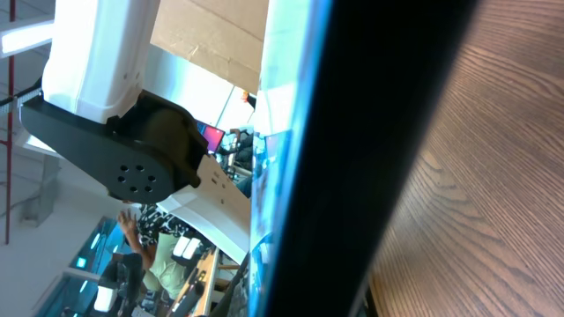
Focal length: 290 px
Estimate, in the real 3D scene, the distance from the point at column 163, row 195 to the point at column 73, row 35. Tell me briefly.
Close to 0.14 metres.
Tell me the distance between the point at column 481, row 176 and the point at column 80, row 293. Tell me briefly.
Approximately 4.74 metres.
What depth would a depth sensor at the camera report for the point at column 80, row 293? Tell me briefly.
3.70 metres or so.
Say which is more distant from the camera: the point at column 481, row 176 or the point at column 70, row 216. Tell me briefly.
The point at column 70, row 216 is deeper.
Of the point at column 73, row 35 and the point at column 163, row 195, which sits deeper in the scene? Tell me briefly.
The point at column 163, row 195 is further.
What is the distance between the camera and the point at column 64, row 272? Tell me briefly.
3.71 metres or so.
